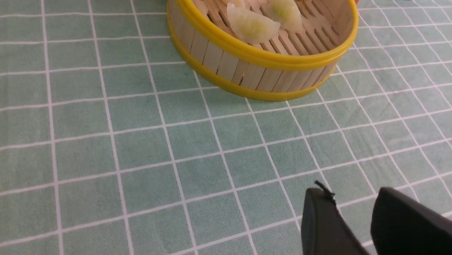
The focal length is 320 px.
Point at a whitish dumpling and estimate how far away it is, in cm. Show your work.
Pixel: (255, 28)
Edge pixels: (227, 17), (273, 36)
Span in pixels = √((273 - 227)² + (36 - 17)²) = 50 px
True span ≈ 5.7 cm
Depth = focal length × true span / span in pixels = 320 × 5.7 / 50 = 36.5 cm
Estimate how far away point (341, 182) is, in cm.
32.9
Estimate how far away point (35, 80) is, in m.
0.297
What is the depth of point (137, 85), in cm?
32.4
